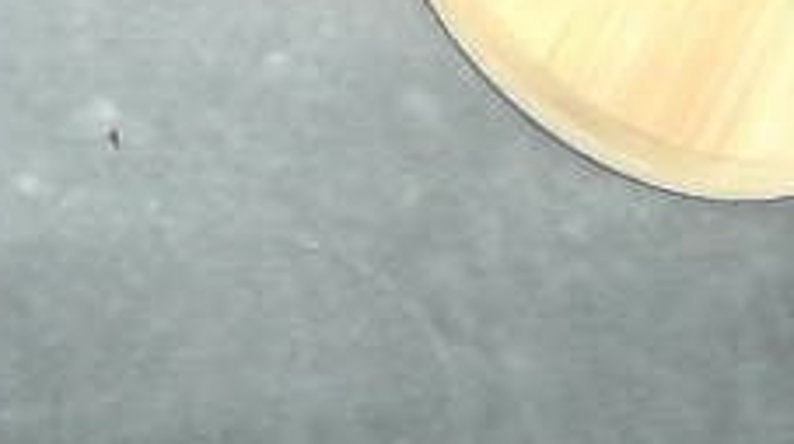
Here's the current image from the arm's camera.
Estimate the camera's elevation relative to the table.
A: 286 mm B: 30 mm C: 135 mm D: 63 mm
A

